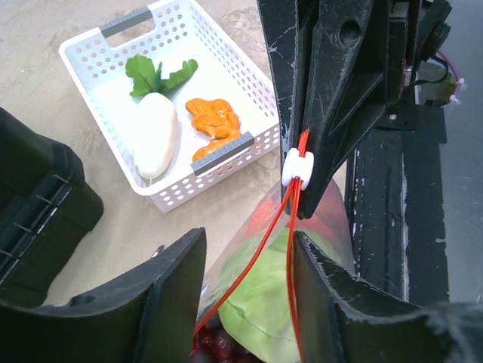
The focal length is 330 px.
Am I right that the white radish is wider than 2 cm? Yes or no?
Yes
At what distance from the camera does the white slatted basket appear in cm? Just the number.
55.3
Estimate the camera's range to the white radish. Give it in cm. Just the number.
43.2
